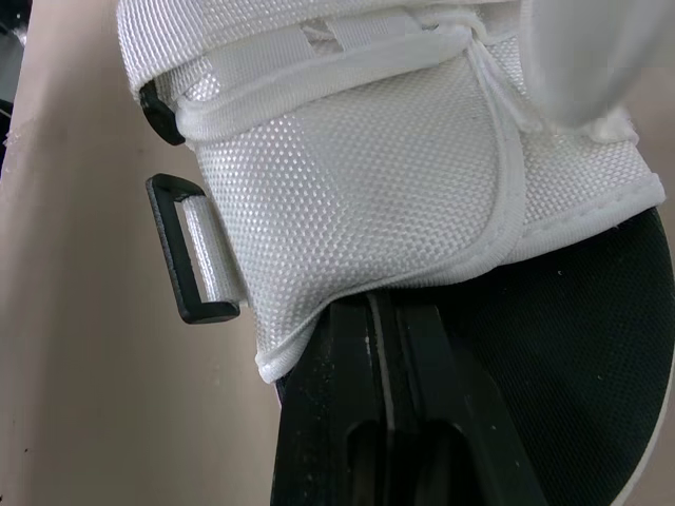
How far is point (320, 105) located from point (426, 158)?
[A] 4.5 cm
[B] 2.3 cm
[B]

How far is the footbed at (570, 370) from where the picture was taken?
[A] 14.6 cm
[B] 8.7 cm
[B]

What's the range from the camera to point (474, 90)?
[A] 8.8 cm
[B] 4.4 cm
[A]

